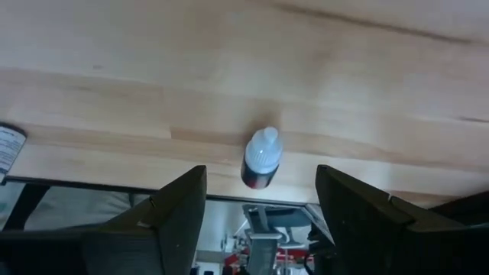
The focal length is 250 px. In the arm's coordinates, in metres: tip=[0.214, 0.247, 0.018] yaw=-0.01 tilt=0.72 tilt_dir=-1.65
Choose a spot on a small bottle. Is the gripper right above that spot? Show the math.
Small bottle: pixel (261, 159)
Spot straight below the gripper: (267, 157)
Error right in the image ≈ -0.002 m
Error up in the image ≈ -0.001 m
Image right, in the arm's axes = (cos(yaw), sin(yaw)) = (cos(-0.01), sin(-0.01)) = (1.000, -0.010)
Image up, in the arm's axes = (-sin(yaw), cos(yaw)) = (0.010, 1.000)
Move = error right · image right + error up · image up = -0.002 · (1.000, -0.010) + (-0.001) · (0.010, 1.000) = (-0.002, -0.001) m
Goal = tip + move = (0.214, 0.247) + (-0.002, -0.001) = (0.212, 0.246) m
Length of the move = √((-0.002)² + (-0.001)²) = 0.002 m
Lined up (within 0.02 m)? 0.002 < 0.02, so yes
